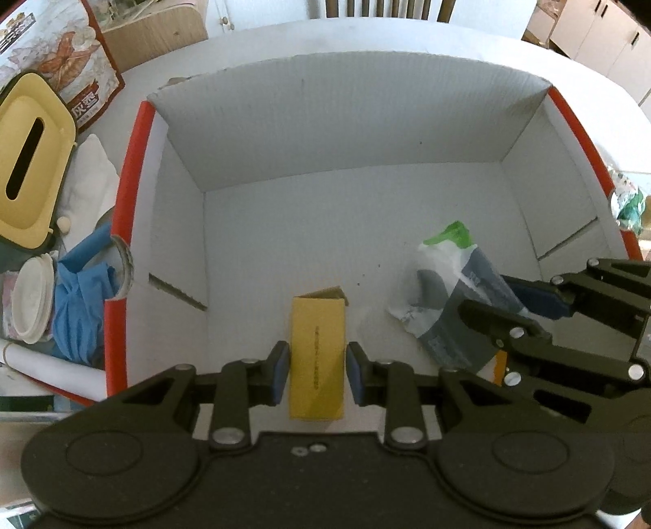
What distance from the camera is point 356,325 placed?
0.229m

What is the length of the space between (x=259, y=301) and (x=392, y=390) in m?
0.175

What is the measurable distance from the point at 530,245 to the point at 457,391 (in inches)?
8.53

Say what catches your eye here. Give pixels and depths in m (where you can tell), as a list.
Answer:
- white box [366,122]
- yellow carton [316,358]: 0.148 m

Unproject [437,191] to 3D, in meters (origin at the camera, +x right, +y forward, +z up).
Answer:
(0.102, 0.248, 0.075)

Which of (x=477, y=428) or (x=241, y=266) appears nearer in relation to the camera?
(x=477, y=428)

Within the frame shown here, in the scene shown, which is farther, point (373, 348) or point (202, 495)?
point (373, 348)

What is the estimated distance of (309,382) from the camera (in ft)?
0.475

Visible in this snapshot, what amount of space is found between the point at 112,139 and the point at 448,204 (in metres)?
0.437

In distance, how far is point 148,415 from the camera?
6.1 cm

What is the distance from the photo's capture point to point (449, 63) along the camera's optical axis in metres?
0.152

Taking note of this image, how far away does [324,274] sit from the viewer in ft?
0.800

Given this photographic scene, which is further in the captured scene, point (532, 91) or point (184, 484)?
point (532, 91)

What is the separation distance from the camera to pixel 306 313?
15.6cm

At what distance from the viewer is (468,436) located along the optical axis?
5.4cm

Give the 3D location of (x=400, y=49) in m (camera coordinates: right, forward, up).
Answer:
(0.109, 0.324, 0.310)

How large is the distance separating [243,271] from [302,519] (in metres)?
0.224

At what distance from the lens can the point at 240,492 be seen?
0.142 ft
